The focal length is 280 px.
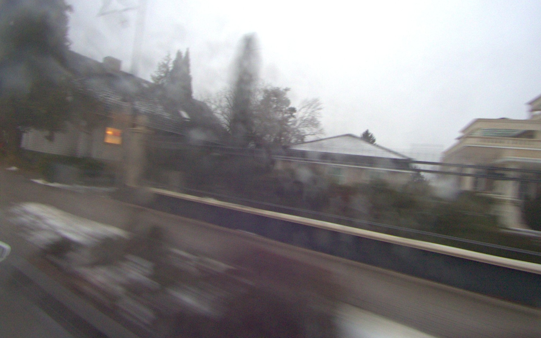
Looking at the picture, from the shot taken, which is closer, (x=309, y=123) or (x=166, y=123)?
(x=166, y=123)

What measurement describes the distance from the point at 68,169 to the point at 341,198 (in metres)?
10.2

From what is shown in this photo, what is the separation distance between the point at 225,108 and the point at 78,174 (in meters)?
7.24

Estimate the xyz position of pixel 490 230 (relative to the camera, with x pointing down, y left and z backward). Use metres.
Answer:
(1.18, -4.99, -6.33)

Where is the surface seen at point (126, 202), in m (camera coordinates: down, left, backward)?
(0.75, 4.37, -8.35)

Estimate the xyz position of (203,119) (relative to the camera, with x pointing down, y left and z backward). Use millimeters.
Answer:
(-5223, 6485, -26391)

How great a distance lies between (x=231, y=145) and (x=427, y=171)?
502 cm

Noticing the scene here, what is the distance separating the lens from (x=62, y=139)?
1758cm

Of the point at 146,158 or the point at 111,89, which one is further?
the point at 111,89

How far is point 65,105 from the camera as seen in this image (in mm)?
10871

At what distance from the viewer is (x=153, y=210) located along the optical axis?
7754mm

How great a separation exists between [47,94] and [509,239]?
57.4 feet

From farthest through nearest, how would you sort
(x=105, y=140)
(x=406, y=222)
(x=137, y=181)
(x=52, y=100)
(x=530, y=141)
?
(x=530, y=141), (x=105, y=140), (x=52, y=100), (x=137, y=181), (x=406, y=222)

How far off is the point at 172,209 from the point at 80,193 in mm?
3779

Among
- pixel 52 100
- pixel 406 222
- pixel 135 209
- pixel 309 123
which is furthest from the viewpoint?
pixel 309 123

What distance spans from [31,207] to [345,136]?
61.3 feet

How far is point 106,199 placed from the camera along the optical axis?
8.44 m

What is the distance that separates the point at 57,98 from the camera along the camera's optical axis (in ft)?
36.7

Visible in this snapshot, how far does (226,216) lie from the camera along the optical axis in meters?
6.67

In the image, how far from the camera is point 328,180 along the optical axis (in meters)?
7.95

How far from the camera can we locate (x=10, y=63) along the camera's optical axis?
12.6 m

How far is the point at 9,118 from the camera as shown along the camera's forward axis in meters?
12.3

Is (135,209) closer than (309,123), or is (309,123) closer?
(135,209)
